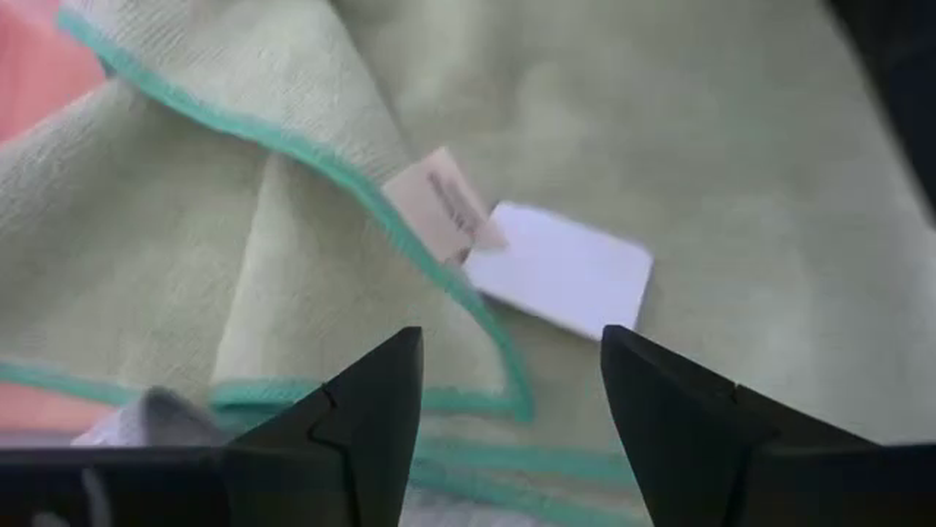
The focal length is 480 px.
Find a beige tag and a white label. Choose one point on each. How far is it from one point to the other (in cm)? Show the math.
Beige tag: at (446, 205), depth ≈ 15.2 cm
White label: at (565, 271), depth ≈ 14.5 cm
Difference across the image ≈ 4.2 cm
Depth difference = 15.2 − 14.5 = 0.7 cm
Straight-line distance = √(difference across the image² + depth difference²) = √(4.2² + 0.7²) = 4.3 cm
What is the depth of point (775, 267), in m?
0.145
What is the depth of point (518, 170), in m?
0.160
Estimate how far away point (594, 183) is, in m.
0.157
